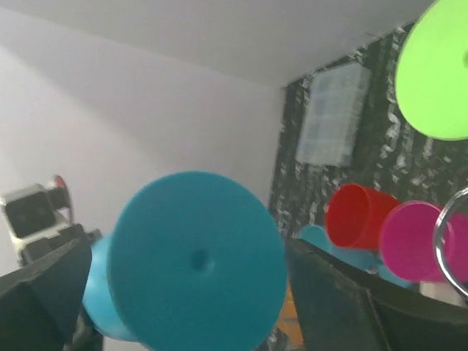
- Going by the picture, should the red cup at pixel (351, 236) be shifted right or left to make it less off-centre?
A: right
B: left
- B
- If this picture were projected onto a translucent screen, which side would the red cup at pixel (351, 236) be on for someone watching from behind it: left or right?
A: right
B: left
- B
